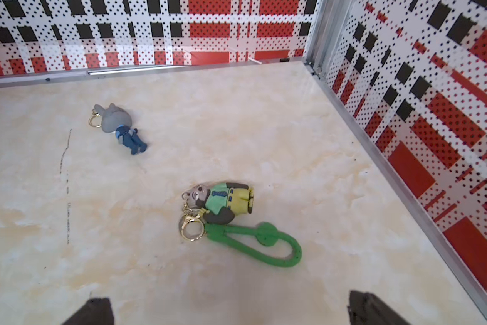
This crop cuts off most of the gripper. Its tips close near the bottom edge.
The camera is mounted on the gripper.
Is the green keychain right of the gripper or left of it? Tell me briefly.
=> Left, that's it.
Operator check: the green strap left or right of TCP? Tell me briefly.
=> Should be right.
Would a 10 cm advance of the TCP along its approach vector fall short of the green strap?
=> Yep.
